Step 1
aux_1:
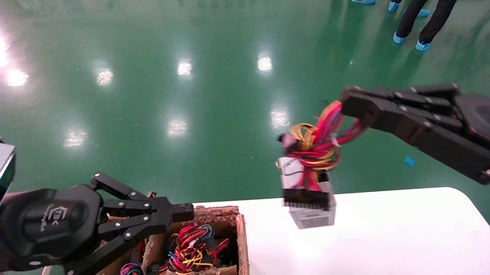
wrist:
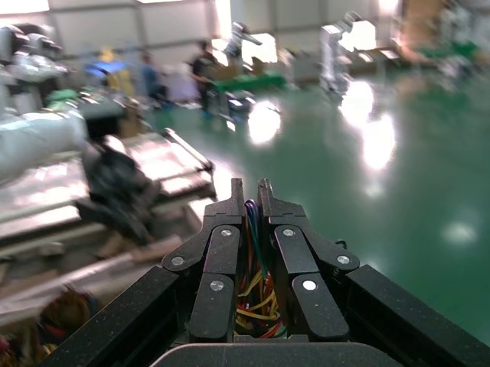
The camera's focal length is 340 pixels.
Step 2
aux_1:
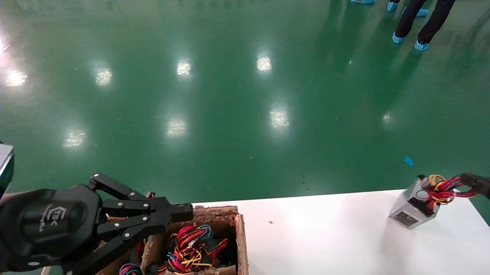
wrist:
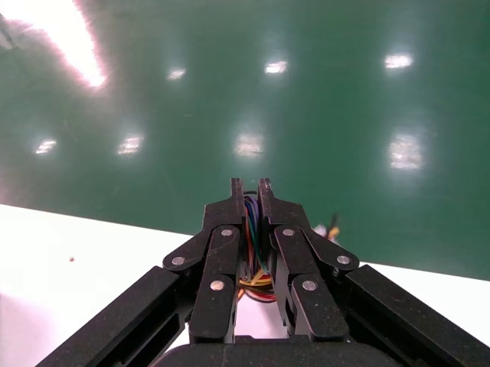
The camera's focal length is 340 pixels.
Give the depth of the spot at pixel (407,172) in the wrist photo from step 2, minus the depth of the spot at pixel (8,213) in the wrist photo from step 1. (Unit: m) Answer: -0.55 metres
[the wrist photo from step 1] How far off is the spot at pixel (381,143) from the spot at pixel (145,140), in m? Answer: 2.82 metres
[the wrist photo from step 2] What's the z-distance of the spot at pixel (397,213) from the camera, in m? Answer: 0.50 metres
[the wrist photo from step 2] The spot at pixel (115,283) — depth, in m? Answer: 0.48 metres
